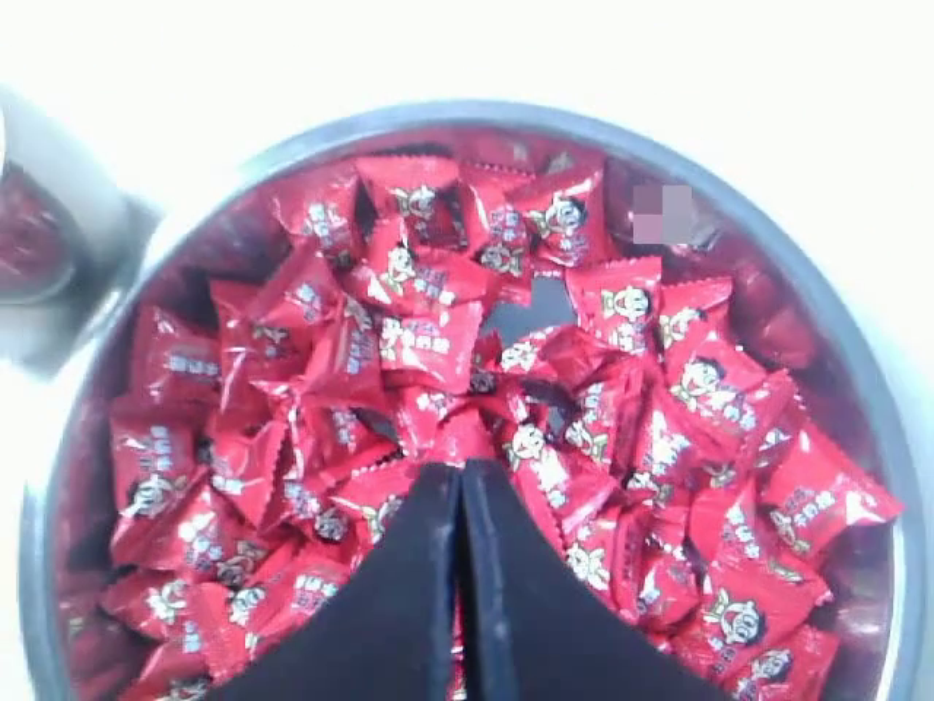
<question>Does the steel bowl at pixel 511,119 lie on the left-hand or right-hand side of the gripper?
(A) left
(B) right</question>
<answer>(B) right</answer>
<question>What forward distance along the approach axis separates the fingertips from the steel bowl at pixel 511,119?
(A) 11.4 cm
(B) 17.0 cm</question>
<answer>(A) 11.4 cm</answer>
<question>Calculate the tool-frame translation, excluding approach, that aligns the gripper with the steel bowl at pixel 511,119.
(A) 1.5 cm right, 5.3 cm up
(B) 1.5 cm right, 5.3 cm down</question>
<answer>(A) 1.5 cm right, 5.3 cm up</answer>
